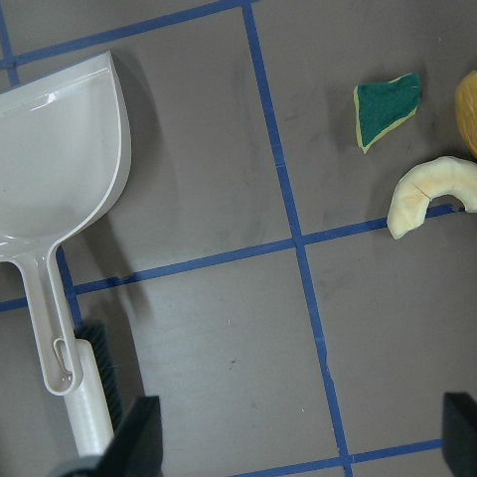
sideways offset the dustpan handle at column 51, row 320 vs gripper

205 mm to the left

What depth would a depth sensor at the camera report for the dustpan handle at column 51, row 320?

About 408 mm

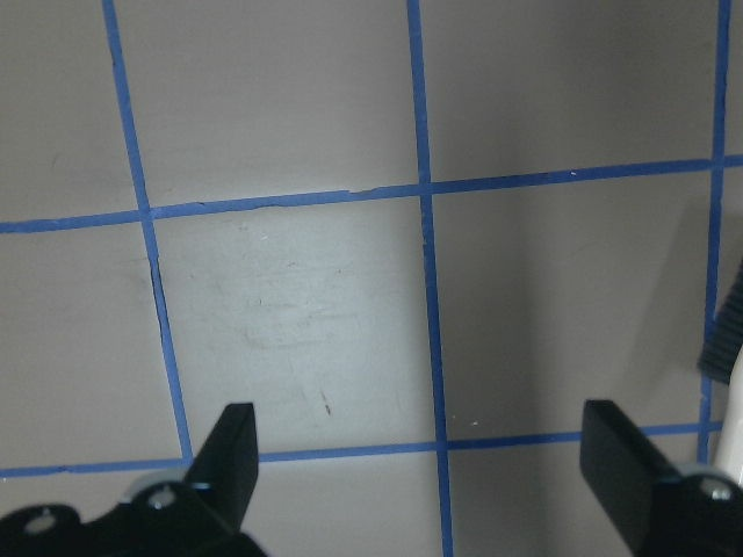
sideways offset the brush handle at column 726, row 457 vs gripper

267 mm to the right

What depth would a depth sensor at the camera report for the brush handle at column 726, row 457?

About 445 mm

